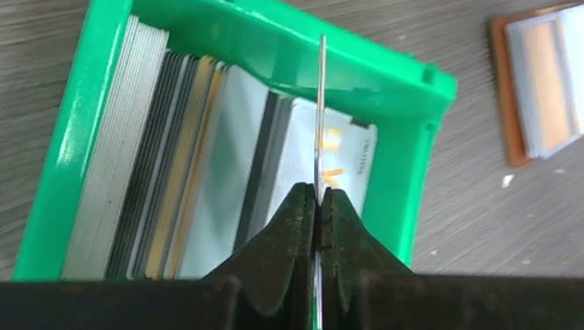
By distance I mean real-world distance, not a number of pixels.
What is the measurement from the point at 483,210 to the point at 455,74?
3.62 inches

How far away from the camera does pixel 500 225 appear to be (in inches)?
13.74

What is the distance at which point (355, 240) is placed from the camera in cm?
9.9

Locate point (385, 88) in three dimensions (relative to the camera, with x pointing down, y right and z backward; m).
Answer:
(-0.032, 0.040, -0.216)

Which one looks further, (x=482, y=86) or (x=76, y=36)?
(x=482, y=86)

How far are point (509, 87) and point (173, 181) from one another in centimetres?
24.9

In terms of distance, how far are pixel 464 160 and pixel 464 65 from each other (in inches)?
2.41

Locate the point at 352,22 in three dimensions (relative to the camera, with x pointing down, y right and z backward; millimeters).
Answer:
(-78, 33, -279)

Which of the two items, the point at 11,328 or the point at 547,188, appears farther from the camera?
the point at 547,188

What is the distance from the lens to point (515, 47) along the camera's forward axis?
336 millimetres

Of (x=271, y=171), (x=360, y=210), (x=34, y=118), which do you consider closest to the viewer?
(x=34, y=118)

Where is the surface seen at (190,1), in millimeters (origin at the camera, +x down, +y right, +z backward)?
(-49, -30, -156)

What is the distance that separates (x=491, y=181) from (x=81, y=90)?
0.280 m

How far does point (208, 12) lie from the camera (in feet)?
0.536

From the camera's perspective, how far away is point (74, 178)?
14.1cm

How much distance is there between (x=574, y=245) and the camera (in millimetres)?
397

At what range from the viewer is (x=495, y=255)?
347 millimetres

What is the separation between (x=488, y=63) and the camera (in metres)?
0.338

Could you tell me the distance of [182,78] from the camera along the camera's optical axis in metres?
0.195

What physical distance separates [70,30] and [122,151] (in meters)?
0.072

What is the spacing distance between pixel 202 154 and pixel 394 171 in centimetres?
10.1

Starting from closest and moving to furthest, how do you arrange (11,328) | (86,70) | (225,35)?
(11,328), (86,70), (225,35)
